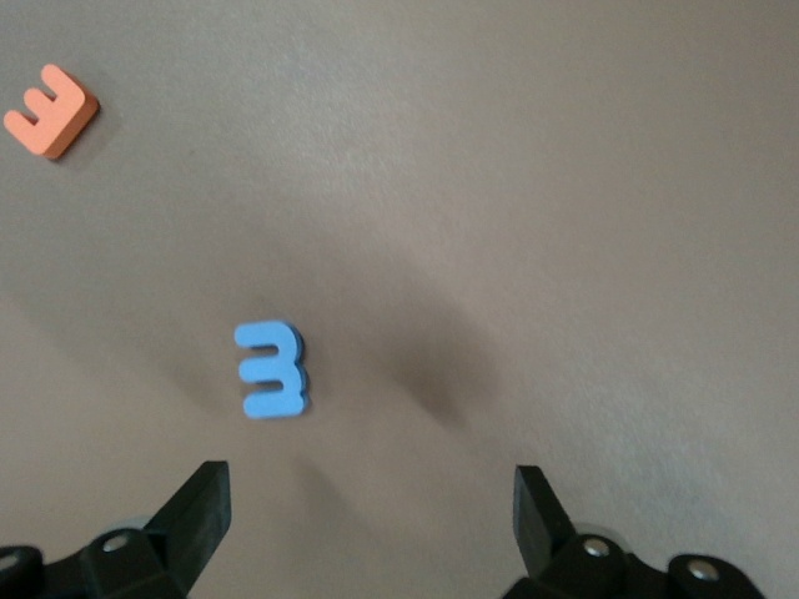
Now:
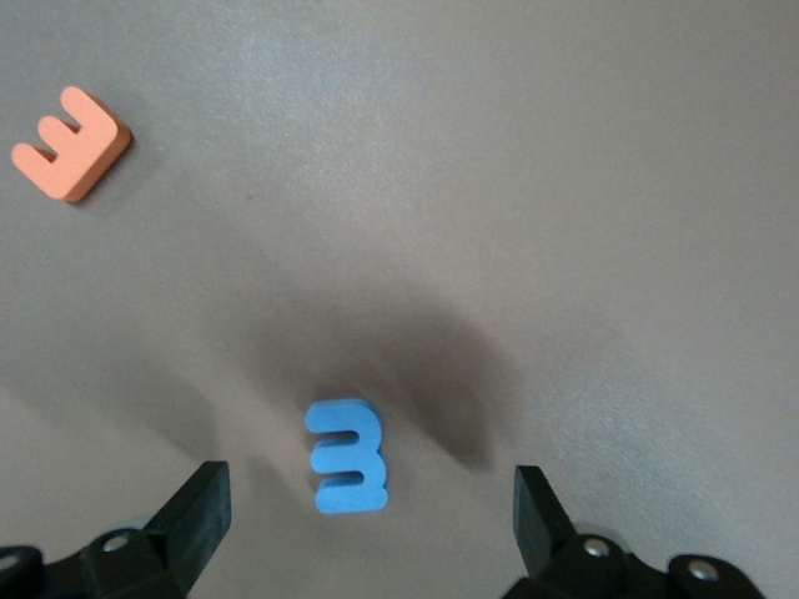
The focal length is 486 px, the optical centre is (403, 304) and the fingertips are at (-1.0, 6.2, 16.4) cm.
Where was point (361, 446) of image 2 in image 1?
[281, 358]
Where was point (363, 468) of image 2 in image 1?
[283, 378]
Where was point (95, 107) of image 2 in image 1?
[68, 81]
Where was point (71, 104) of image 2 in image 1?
[50, 78]
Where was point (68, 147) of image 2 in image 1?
[46, 113]
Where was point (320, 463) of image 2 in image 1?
[246, 373]
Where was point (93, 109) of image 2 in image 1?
[66, 82]
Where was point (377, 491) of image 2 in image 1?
[294, 397]
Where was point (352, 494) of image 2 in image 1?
[274, 401]
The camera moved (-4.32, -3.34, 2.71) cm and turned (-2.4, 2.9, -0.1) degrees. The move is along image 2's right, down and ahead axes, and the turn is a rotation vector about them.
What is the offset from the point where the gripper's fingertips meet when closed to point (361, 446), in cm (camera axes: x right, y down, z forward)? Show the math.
Same point in image 1: (281, 358)
Lens distortion: small
Without the rotation = (281, 358) rotated by (2.4, -2.9, 0.1) degrees = (255, 338)
Parallax in y = 338 − 446 = -108 px
Pixels from centre = 338 − 304 = 34 px
Depth = (focal length × move down − pixels from centre × move ahead) ÷ parallax = (486 × (-3.34) − 34 × 2.71) ÷ (-108) = (-1623.24 − 92.14) ÷ (-108) = -1715.38 ÷ (-108) = 15.9 cm
Right of the camera = (x − centre x) × depth ÷ focal length = (361 − 403) × 15.9 ÷ 486 = -1.4 cm
Down from the camera = (y − centre y) × depth ÷ focal length = (446 − 304) × 15.9 ÷ 486 = 4.6 cm
Offset = (right, down, depth) − fingertips = (-1.4, 4.6, 15.9) − (-1.0, 6.2, 16.4) = (-0.4, -1.6, -0.5) cm
Between the fingers? maybe
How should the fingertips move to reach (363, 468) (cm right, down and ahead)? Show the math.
Same point in image 1: (283, 378)
Lens distortion: small
Without the rotation = (283, 378) rotated by (2.4, -2.9, 0.1) degrees = (257, 358)
Parallax in y = 358 − 468 = -110 px
Pixels from centre = 358 − 304 = 54 px
Depth = (focal length × move down − pixels from centre × move ahead) ÷ parallax = (486 × (-3.34) − 54 × 2.71) ÷ (-110) = (-1623.24 − 146.34) ÷ (-110) = -1769.58 ÷ (-110) = 16.1 cm
Right of the camera = (x − centre x) × depth ÷ focal length = (363 − 403) × 16.1 ÷ 486 = -1.3 cm
Down from the camera = (y − centre y) × depth ÷ focal length = (468 − 304) × 16.1 ÷ 486 = 5.4 cm
Offset = (right, down, depth) − fingertips = (-1.3, 5.4, 16.1) − (-1.0, 6.2, 16.4) = (-0.3, -0.8, -0.3) cm
Between the fingers? yes
